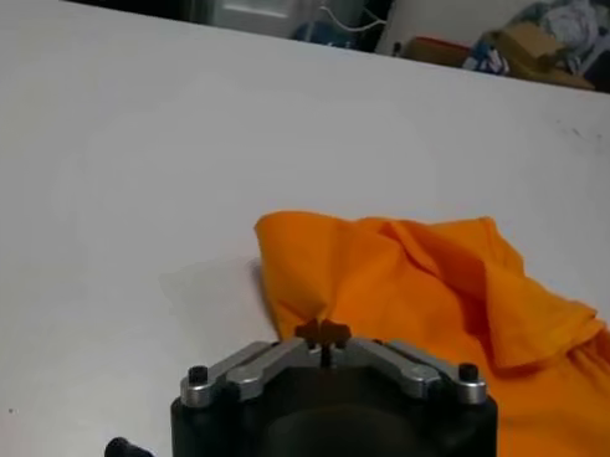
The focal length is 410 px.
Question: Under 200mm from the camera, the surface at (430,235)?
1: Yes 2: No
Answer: 2

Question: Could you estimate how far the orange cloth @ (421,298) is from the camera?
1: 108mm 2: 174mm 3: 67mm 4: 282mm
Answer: 4

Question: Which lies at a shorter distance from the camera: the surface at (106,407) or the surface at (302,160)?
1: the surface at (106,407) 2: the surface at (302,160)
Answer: 1

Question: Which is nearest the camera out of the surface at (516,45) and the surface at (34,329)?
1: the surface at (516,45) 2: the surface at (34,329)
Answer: 2

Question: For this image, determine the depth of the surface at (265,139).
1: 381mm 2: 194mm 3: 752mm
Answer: 1

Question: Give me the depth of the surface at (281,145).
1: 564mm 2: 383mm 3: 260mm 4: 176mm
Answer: 2

